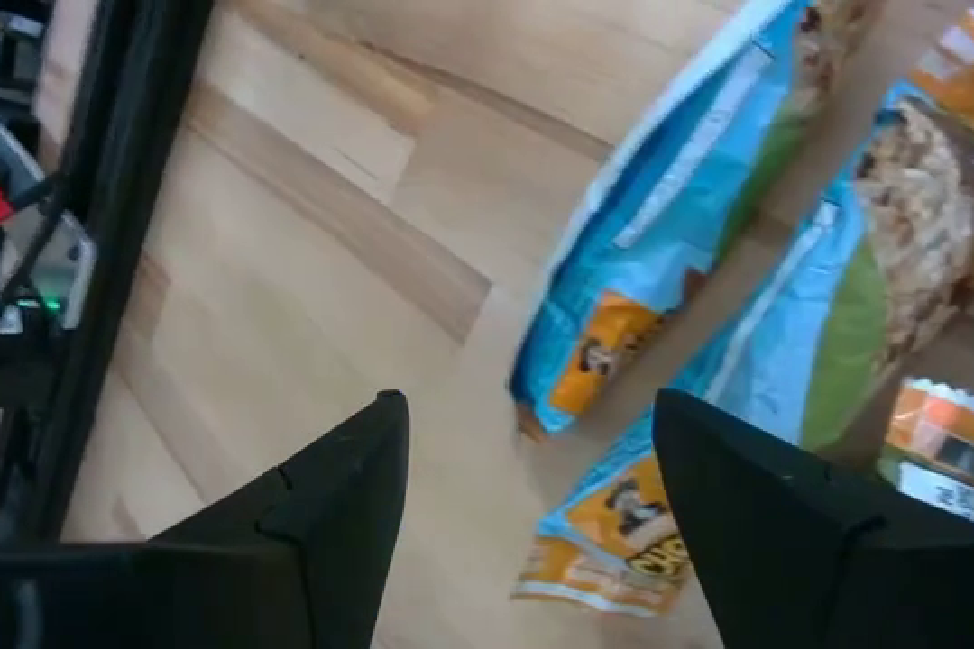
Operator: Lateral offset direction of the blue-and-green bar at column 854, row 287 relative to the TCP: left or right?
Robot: Right
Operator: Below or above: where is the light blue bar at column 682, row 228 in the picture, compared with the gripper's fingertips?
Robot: Above
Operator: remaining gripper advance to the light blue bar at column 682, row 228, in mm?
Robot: 25 millimeters
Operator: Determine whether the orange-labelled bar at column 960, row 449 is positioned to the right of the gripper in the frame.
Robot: Yes
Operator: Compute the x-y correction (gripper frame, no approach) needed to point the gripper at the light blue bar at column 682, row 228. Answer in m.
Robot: Right: 0.030 meters, up: 0.031 meters
